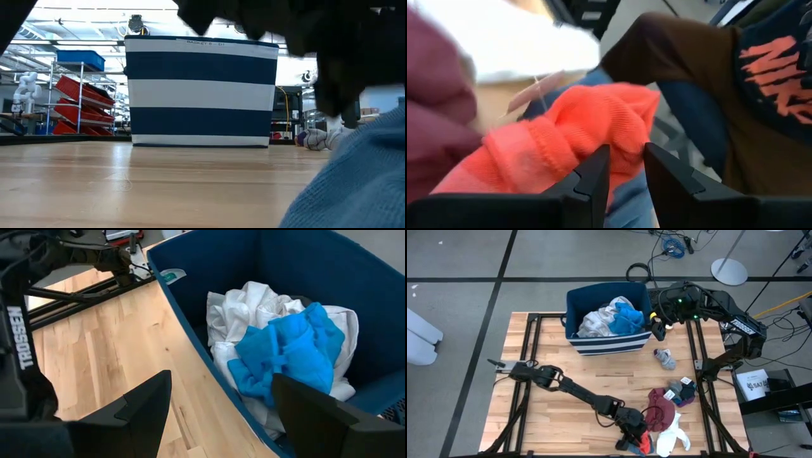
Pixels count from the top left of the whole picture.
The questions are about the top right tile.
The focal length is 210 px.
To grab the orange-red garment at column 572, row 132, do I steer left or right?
Left.
